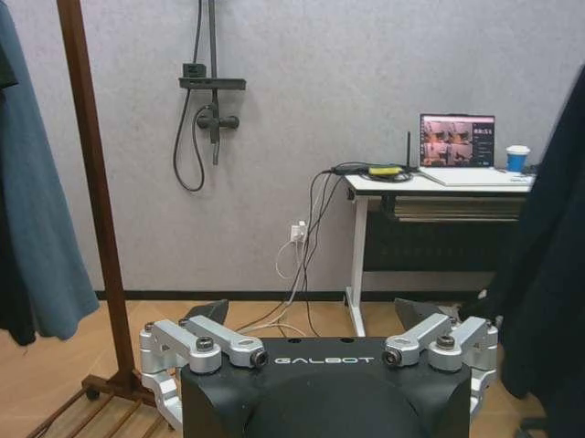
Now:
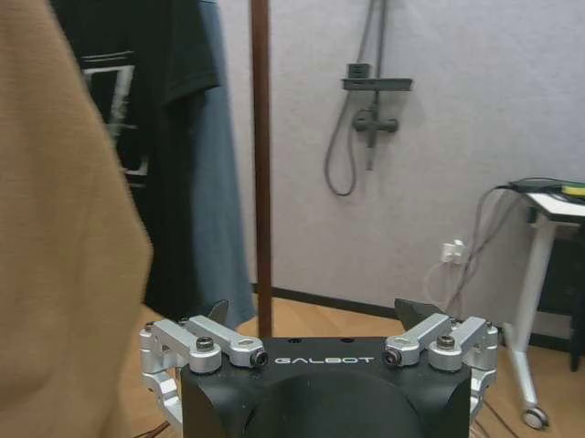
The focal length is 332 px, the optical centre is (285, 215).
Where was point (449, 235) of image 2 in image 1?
[293, 218]
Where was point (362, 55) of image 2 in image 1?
[196, 55]
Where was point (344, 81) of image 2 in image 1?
[180, 80]
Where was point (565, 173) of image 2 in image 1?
[373, 158]
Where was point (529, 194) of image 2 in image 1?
[346, 176]
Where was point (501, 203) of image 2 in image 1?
[327, 186]
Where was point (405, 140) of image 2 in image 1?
[246, 135]
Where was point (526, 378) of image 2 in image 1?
[357, 327]
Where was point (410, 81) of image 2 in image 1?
[243, 81]
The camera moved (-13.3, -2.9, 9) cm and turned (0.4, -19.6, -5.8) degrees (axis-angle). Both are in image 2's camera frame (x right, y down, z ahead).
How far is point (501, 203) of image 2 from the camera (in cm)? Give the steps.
Match in image 1: (327, 186)
Lens distortion: small
With the camera's turn undone = (327, 186) rotated by (-0.4, 19.6, 5.8) degrees = (456, 196)
Shift in x = 456 − 501 = -45 px
Pixels from centre = 456 − 285 = 171 px
Depth = (focal length × move right − pixels from centre × move ahead) / shift = (332 × (-13.3) − 171 × 9) / (-45) = (-4415.6 − 1539) / (-45) = -5954.6 / (-45) = 132.3 cm
